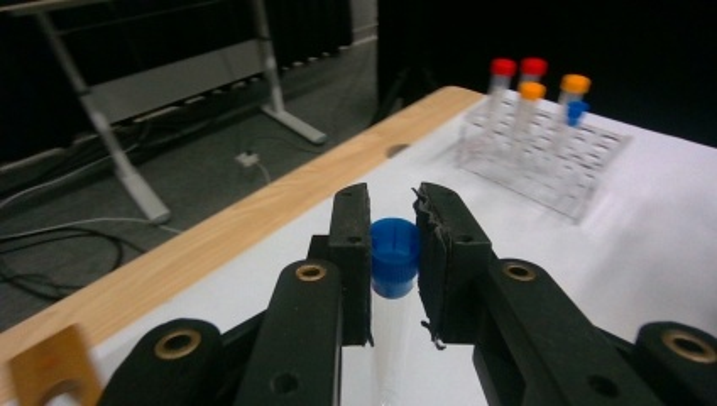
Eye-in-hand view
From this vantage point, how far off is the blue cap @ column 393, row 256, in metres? The range from the camera to the blue cap @ column 393, row 256 is 0.091 metres.
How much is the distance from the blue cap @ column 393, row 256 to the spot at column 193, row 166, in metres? The straight-line distance between the blue cap @ column 393, row 256 and the spot at column 193, row 166 is 1.673 metres.
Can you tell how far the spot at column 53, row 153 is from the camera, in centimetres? The spot at column 53, row 153 has a depth from the camera of 170.2 centimetres.
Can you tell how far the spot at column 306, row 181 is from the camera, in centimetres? The camera is separated from the spot at column 306, row 181 by 48.9 centimetres.
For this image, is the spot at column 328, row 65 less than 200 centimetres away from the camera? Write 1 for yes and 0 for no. 0
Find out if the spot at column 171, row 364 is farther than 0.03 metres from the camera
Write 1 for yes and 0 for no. 1
